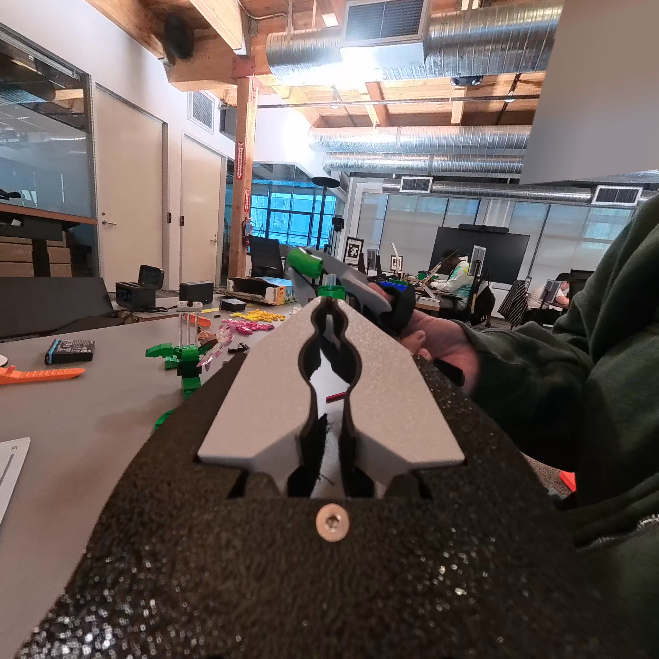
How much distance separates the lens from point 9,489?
0.163 m

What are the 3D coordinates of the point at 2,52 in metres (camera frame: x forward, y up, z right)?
(2.524, 2.508, -2.959)

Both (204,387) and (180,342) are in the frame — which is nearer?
(204,387)

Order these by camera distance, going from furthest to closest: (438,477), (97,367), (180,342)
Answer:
(180,342)
(97,367)
(438,477)

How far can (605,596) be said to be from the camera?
13.5 cm

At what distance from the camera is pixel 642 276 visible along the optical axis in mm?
218

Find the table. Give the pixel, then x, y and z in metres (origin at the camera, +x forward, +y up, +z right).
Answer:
[87, 392], at (0.272, -0.062, -0.236)

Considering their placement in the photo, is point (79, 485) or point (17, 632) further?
point (79, 485)

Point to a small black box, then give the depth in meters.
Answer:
[69, 351], 0.327 meters

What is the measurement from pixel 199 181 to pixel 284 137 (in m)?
1.608

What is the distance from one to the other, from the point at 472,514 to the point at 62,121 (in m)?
4.693

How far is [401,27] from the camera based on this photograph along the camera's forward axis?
2.190 m

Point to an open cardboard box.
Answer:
[263,290]

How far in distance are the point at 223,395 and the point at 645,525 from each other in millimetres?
234

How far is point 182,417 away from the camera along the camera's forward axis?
73 millimetres

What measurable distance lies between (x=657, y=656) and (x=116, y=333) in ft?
1.909

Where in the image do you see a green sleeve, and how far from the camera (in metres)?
(572, 374), 0.280 metres

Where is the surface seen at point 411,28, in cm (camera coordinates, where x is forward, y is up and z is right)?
(216.8, 233.7, 63.9)

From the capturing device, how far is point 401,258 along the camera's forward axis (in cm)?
463.1

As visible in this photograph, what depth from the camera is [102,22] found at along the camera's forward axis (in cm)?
304.1

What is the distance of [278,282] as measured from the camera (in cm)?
95.9

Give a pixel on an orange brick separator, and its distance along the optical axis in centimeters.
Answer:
[37, 374], 27.8 centimeters
